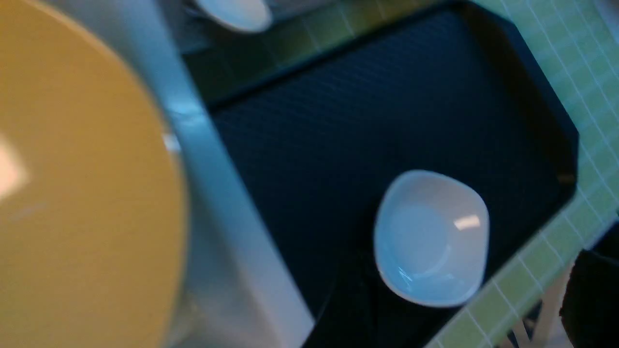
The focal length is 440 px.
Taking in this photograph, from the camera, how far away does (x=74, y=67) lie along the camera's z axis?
0.218 metres

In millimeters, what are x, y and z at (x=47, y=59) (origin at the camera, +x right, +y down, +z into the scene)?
(-129, -59, 214)

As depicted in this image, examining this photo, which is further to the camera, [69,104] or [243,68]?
[243,68]

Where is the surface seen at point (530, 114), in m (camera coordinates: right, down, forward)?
(0.272, -0.080, 0.544)

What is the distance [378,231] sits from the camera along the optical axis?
420mm

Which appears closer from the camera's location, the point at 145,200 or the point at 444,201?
the point at 145,200

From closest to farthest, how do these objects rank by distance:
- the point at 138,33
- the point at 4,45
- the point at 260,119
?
the point at 4,45 → the point at 138,33 → the point at 260,119

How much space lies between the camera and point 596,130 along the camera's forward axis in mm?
598

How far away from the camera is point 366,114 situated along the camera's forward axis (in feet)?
1.513

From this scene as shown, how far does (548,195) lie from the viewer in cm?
52.8

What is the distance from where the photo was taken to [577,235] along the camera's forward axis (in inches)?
20.93

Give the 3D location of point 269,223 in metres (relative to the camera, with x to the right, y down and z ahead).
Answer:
(-0.037, 0.039, 0.391)

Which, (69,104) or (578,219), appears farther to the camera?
(578,219)

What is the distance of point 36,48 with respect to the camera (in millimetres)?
210

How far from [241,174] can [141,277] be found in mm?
190

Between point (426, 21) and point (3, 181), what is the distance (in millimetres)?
460

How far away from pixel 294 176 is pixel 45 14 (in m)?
0.245

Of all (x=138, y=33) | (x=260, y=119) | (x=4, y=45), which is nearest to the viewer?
(x=4, y=45)

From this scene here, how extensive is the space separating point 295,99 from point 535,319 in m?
0.350

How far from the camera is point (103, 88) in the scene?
22.2cm

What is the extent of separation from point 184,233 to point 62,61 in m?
0.105

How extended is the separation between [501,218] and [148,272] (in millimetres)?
406

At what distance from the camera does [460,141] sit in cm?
49.8
